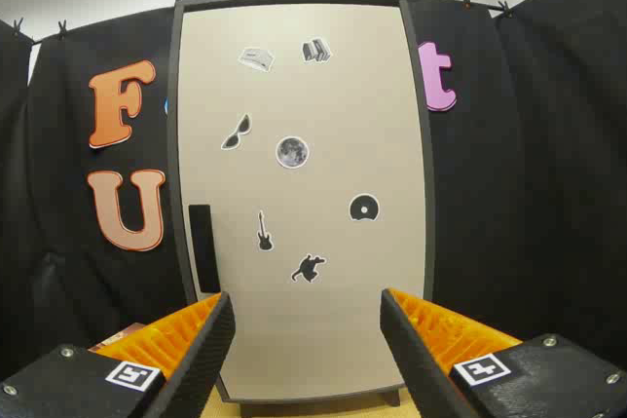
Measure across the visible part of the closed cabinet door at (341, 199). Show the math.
True size ≈ 34.1 cm
Edge pixels: (183, 205), (428, 197)
Size in the image = √((428 − 183)² + (205 − 197)²) = 245 px
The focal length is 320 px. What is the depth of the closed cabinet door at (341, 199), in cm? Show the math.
Distance from the camera = focal length × true size ÷ size in the image = 320 × 34.1 ÷ 245 = 44.5 cm
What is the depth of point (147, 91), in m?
0.91
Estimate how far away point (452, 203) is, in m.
0.97
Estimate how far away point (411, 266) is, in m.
0.43
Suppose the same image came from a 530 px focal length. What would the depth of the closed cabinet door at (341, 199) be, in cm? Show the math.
Distance from the camera = focal length × true size ÷ size in the image = 530 × 34.1 ÷ 245 = 73.8 cm
